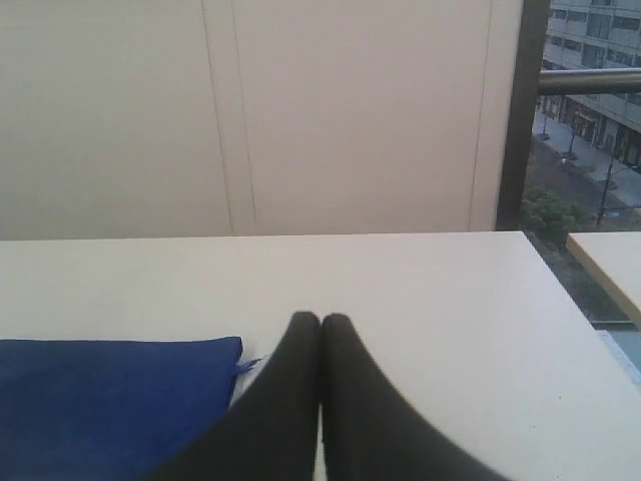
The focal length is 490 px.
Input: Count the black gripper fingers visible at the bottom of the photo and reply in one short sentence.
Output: There are two black gripper fingers.
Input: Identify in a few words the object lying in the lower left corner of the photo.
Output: A dark blue cloth
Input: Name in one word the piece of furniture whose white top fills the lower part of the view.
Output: Table
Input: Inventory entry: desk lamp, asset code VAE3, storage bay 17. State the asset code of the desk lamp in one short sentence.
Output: The desk lamp's asset code is VAE3.
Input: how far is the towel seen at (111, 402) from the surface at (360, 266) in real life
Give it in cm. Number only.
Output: 36
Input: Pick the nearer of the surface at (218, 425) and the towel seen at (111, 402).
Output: surface at (218, 425)
